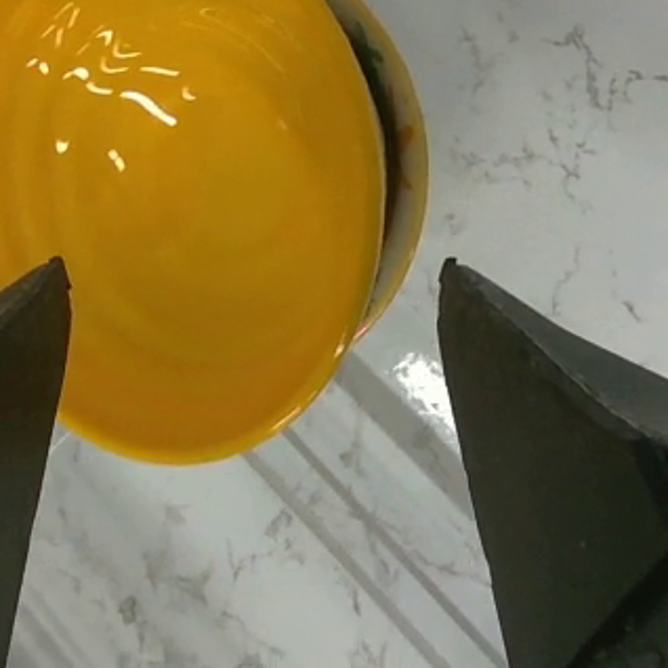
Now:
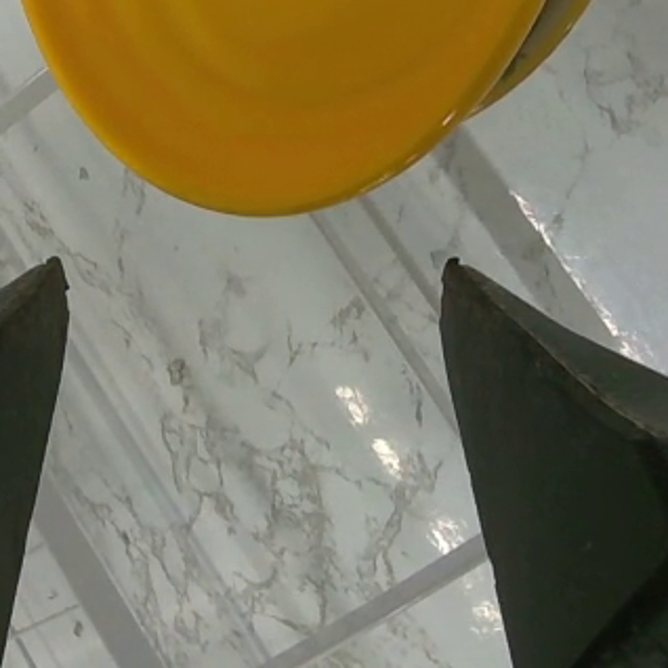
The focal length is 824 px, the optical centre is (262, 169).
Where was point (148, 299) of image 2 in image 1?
[92, 542]
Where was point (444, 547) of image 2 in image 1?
out of view
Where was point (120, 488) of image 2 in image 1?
out of view
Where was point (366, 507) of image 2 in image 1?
out of view
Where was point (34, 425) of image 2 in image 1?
on the gripper
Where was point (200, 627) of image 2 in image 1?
out of view
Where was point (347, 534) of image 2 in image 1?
out of view
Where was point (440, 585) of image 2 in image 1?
out of view
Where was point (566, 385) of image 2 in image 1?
on the gripper
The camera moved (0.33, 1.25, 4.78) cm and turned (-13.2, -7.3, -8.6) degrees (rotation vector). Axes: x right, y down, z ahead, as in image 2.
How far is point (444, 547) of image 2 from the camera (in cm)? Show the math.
In image 1: out of view, so can't triangulate
Depth by eye ≈ 25.4 cm
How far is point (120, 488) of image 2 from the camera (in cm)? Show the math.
In image 1: out of view, so can't triangulate
Depth by eye ≈ 34.3 cm
